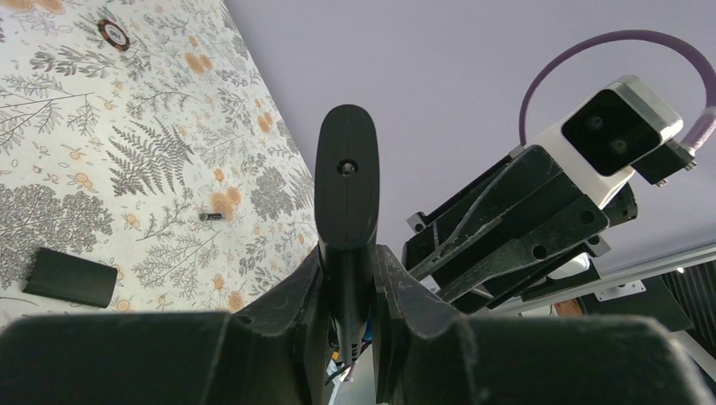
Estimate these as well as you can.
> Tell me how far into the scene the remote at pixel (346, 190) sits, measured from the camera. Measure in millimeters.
82 millimeters
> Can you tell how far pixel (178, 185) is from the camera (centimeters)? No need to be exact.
47 centimeters
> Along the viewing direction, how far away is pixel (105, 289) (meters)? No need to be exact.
0.32 meters
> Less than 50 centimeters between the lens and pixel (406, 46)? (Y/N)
N
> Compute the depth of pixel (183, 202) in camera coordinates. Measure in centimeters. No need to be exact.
47 centimeters
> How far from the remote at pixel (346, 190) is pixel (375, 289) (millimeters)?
32 millimeters
